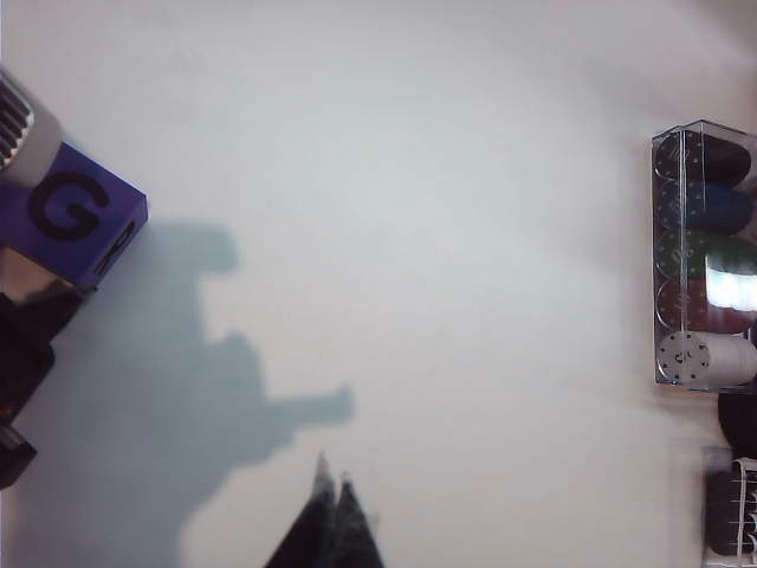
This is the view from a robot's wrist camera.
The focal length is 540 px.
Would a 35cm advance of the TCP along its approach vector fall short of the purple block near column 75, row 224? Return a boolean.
False
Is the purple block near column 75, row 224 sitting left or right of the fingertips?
Left.
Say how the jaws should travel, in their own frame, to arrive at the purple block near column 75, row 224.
13.0cm to the left; 2.1cm down; 15.1cm forward.
